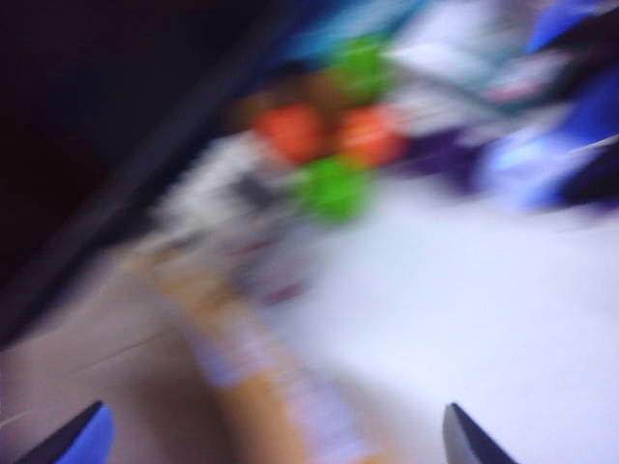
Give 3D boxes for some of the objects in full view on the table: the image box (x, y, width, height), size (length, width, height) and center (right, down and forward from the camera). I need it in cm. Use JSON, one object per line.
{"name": "green ball", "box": [293, 157, 76, 65], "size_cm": [8.4, 6.3, 7.2], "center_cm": [2.6, -4.0, 51.5]}
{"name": "orange ball", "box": [338, 105, 64, 63], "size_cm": [6.9, 4.6, 7.8], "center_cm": [7.4, -10.3, 52.4]}
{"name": "orange ball", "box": [253, 103, 72, 61], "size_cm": [7.5, 5.1, 10.7], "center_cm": [-0.9, -9.7, 54.2]}

